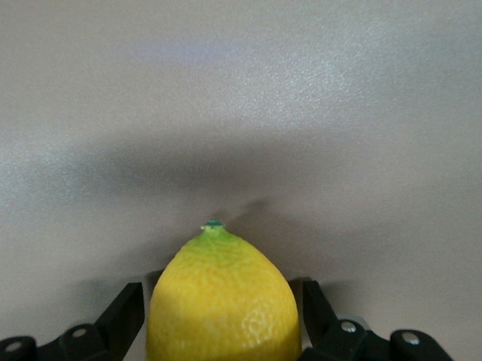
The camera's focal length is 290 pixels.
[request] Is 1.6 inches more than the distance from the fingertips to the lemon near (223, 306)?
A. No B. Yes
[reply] A
